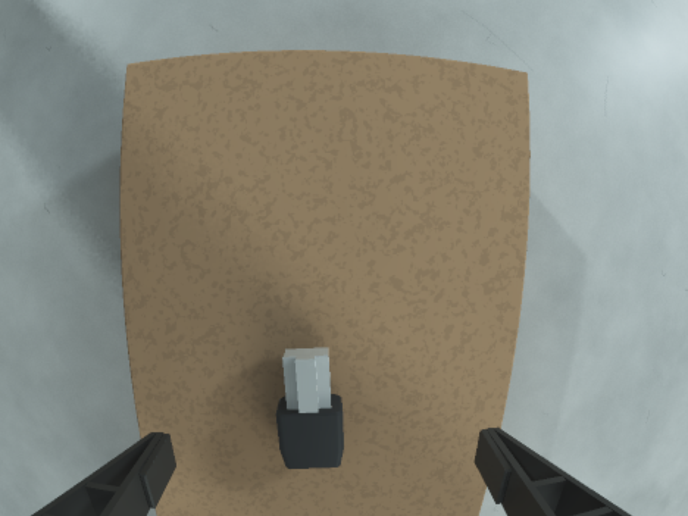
### what in-plane offset gets the end effector aligned with the box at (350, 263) in the wrist cam view
Answer in a sentence.
Move the gripper 0.3 in right and 1.4 in up.

### The point at (156, 34) is the target. How far do I shift sideways and vertically to align? Answer in a sentence.
The move is 3.0 in left and 5.2 in up.

### lateral delta fingertips to the point at (241, 268)
Tell me briefly.
Probably 0.9 in left.

